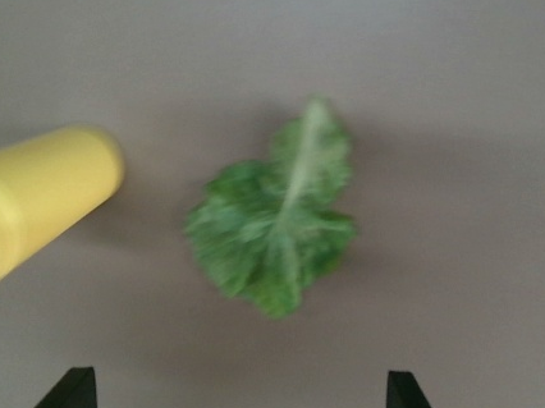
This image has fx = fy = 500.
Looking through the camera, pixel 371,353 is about 0.402 metres away.
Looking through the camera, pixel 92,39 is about 0.352 metres away.
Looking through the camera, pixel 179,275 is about 0.402 metres away.
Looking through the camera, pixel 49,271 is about 0.417 metres away.
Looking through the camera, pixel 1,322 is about 0.440 metres away.
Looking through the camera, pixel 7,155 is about 0.283 metres away.
